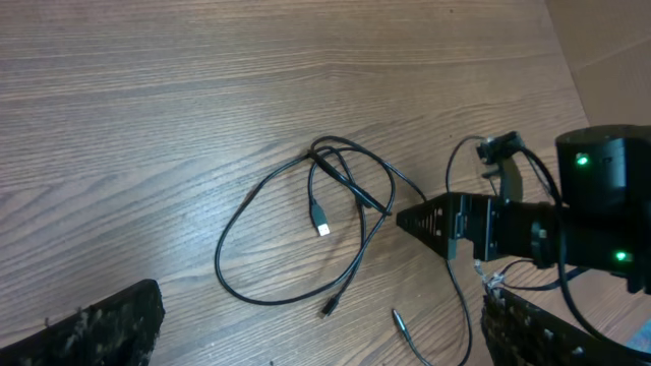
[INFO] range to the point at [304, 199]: 432 mm
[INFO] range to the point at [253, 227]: 398 mm
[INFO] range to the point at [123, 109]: 361 mm
